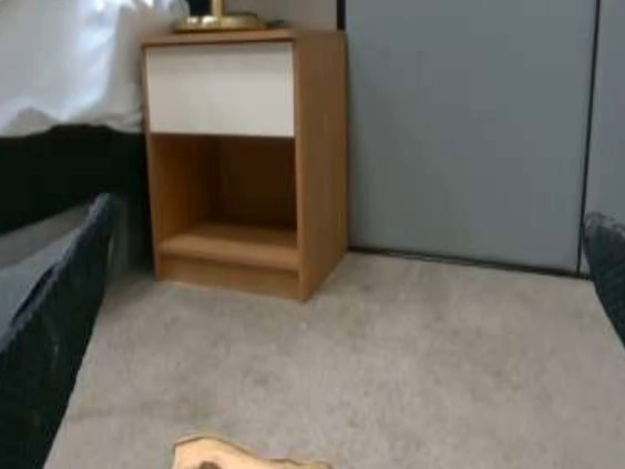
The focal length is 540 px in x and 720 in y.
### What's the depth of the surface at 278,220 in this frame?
approximately 56.7 inches

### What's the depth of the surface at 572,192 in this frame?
approximately 47.8 inches

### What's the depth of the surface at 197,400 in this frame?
approximately 33.5 inches

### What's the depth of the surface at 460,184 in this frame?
approximately 51.4 inches

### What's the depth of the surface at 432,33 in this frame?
approximately 49.5 inches

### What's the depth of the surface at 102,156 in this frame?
approximately 46.8 inches

